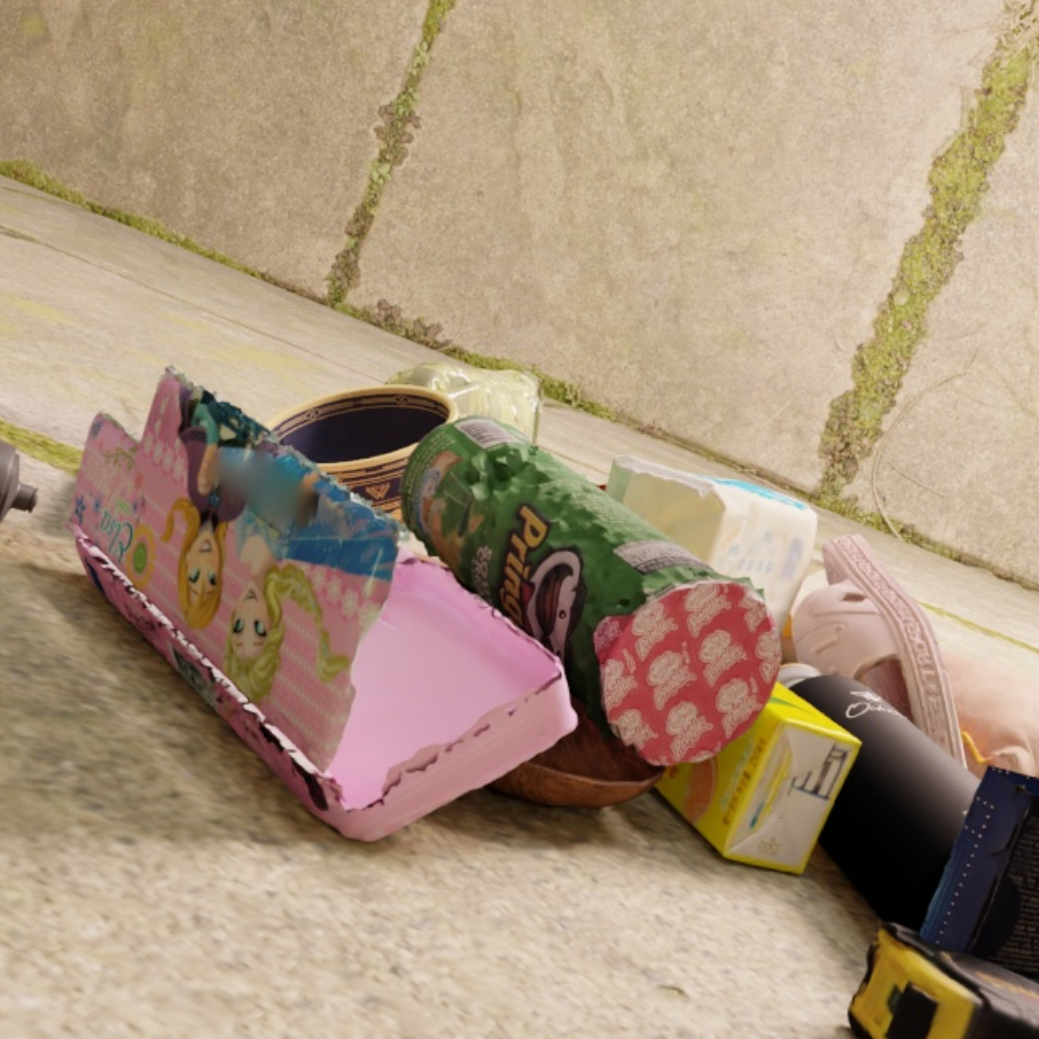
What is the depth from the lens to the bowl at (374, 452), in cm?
83.1
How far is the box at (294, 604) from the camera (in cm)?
49.0
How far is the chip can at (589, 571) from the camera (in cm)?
59.7
